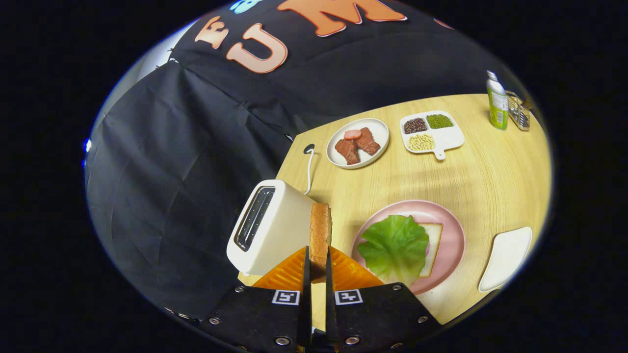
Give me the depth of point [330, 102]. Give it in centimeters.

about 72.8 cm

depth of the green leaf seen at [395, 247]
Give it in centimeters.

about 23.5 cm

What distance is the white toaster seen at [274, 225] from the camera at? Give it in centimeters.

about 25.9 cm

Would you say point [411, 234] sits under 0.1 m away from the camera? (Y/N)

N

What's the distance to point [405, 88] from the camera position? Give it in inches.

about 18.7 in

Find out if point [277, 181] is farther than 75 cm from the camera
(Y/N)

N

